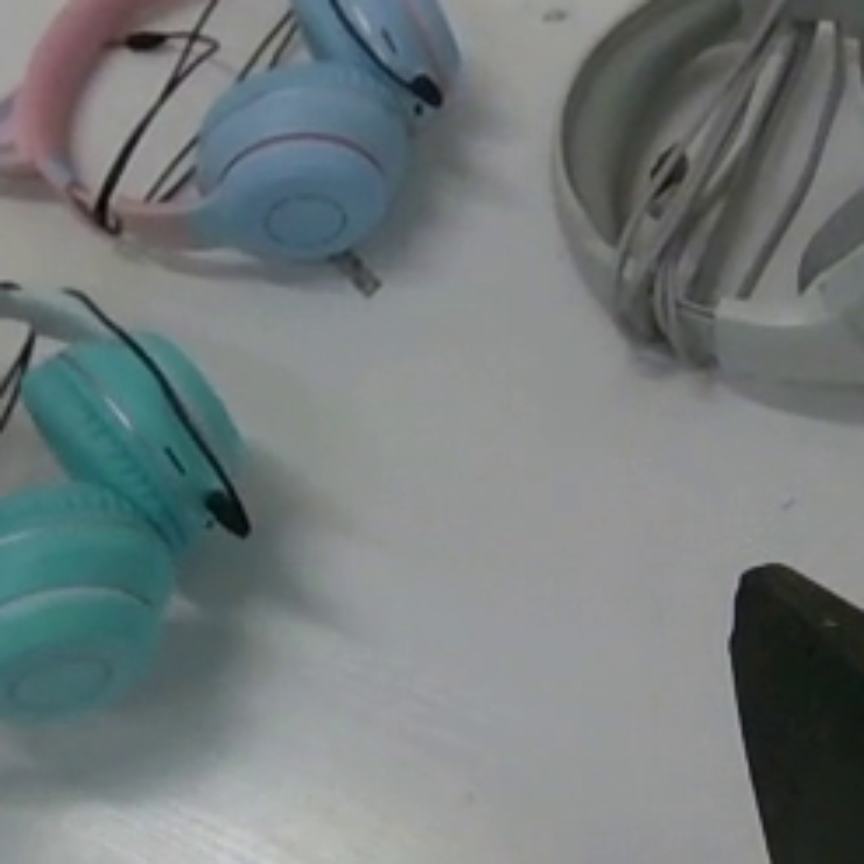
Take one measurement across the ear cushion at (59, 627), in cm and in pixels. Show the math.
Actual size ≈ 7.7 cm
Edge pixels: (41, 492), (71, 710)
Size in pixels = sqrt((71 - 41)^2 + (710 - 492)^2) = 220 px
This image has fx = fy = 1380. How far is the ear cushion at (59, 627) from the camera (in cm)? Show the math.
Distance = focal length * actual size / size in pixels = 1380 * 7.7 / 220 = 48.3 cm
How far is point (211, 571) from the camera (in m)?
0.53
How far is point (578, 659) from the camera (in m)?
0.50
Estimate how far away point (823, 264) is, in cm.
48.8
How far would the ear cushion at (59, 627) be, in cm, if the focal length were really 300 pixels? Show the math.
Distance = focal length * actual size / size in pixels = 300 * 7.7 / 220 = 10.5 cm
